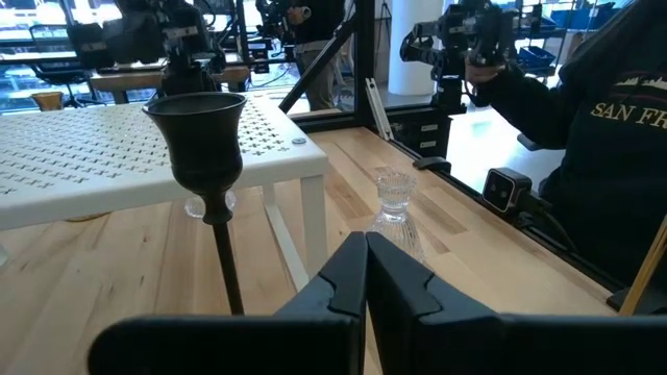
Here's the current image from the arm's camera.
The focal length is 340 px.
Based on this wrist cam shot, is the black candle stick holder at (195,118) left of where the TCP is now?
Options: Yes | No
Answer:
Yes
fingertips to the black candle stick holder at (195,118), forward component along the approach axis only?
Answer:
0.012 meters
